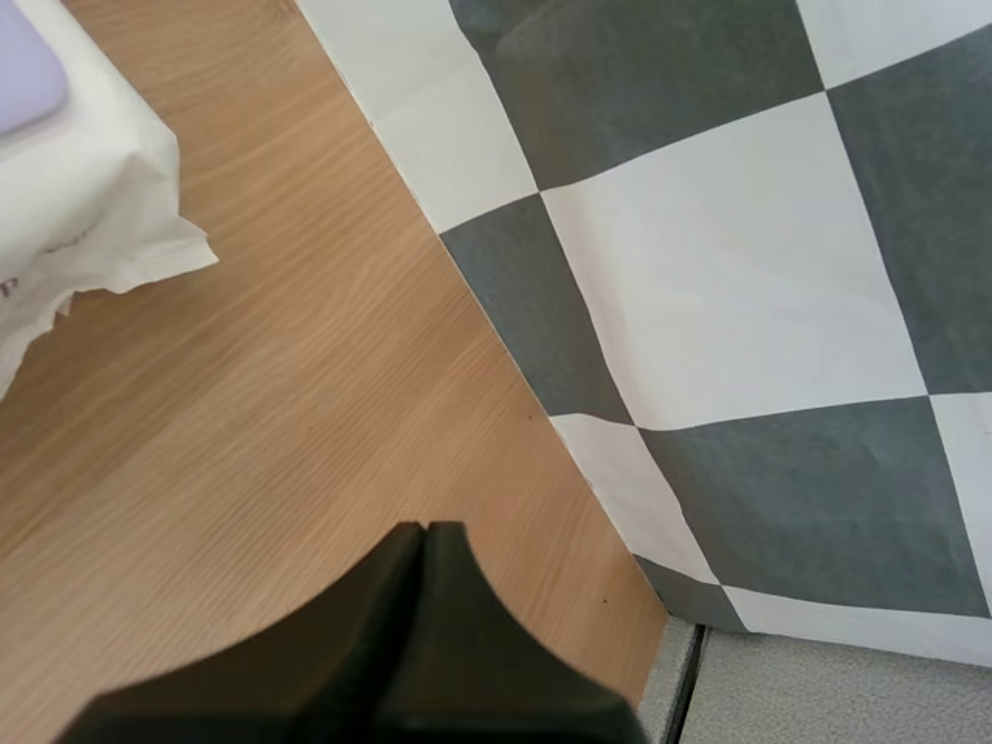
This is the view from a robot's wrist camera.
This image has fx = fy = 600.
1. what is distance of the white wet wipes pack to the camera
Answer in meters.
0.183m.
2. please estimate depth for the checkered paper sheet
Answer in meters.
0.276m.
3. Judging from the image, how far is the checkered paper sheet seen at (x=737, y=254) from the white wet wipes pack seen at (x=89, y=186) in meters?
0.254m.
